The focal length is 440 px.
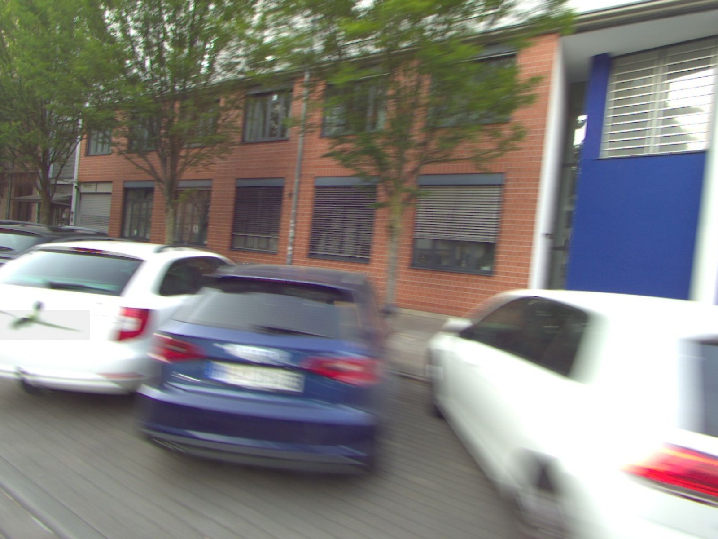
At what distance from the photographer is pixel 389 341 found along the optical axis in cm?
359

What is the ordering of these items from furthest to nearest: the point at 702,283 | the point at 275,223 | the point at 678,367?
the point at 275,223 → the point at 702,283 → the point at 678,367

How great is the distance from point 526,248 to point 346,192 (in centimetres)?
726

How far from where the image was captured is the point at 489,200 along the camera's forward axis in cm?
1155

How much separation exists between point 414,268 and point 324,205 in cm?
383

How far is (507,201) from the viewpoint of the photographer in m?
11.2

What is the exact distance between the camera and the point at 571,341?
2374 mm

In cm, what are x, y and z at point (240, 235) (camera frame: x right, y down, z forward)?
(-435, -119, 1611)

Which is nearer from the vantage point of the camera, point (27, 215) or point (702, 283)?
point (702, 283)

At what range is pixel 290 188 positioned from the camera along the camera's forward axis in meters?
14.8

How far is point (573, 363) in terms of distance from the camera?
2251mm

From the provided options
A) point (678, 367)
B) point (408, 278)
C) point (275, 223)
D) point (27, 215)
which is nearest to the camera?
point (678, 367)

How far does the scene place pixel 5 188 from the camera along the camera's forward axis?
26.0m

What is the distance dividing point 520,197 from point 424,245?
4.13 meters

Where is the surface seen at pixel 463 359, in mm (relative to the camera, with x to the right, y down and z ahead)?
(872, 721, 3696)

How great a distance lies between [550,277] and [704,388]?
12391 mm

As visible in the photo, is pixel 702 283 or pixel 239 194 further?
pixel 239 194

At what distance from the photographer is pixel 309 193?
1446cm

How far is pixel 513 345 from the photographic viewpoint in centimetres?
299

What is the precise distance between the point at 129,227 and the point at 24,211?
10.4 meters

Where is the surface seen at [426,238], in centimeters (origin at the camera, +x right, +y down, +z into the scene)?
(188, -82, 1233)

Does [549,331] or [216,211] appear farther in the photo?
[216,211]

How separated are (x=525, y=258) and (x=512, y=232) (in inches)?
27.0
